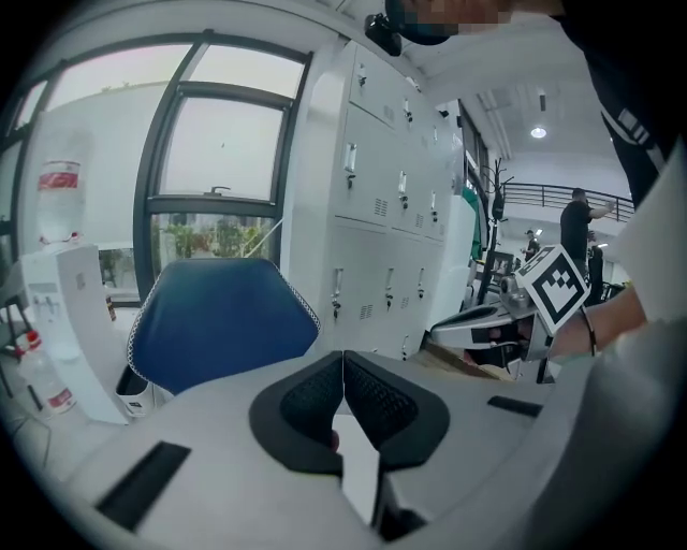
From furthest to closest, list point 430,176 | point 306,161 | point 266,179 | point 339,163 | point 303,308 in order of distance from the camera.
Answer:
point 266,179, point 430,176, point 306,161, point 339,163, point 303,308

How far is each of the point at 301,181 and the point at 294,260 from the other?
404 millimetres

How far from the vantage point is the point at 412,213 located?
760 mm

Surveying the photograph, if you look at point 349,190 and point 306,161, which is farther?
point 306,161

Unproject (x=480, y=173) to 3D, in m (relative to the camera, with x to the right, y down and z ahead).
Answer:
(4.062, -2.935, 3.507)

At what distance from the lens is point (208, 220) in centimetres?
91.1

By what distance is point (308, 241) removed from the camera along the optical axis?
65.3 cm

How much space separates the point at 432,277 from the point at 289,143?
4.562 ft

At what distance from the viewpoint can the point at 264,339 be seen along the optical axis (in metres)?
0.39

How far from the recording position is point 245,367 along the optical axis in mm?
356

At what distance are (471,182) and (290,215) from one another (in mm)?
4535

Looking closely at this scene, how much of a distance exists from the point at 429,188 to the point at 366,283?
669mm

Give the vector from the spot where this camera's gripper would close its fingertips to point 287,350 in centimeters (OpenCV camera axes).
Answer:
(-16.6, 16.9, 31.2)

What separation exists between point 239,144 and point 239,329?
122.5 cm

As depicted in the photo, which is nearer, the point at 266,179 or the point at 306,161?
the point at 306,161

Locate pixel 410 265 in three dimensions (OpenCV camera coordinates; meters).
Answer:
(0.365, -0.036, 0.841)

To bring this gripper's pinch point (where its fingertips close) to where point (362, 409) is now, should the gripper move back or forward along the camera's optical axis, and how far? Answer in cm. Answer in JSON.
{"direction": "back", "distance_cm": 3.4}

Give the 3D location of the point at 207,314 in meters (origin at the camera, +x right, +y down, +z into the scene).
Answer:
(-0.314, 0.097, 0.308)

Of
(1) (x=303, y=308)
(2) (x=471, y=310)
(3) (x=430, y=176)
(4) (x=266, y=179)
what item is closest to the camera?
(2) (x=471, y=310)

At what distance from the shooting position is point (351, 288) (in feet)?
2.12

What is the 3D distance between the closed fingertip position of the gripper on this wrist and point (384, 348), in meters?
0.91

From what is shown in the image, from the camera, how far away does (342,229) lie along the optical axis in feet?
1.85

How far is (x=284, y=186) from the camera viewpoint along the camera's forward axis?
1.05m

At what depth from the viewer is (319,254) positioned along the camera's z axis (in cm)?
56.8

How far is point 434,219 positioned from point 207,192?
144.7 cm

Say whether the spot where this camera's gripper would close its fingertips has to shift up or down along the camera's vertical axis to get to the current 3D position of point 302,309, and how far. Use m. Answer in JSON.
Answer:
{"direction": "down", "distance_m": 0.052}

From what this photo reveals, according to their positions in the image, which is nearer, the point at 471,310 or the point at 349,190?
the point at 471,310
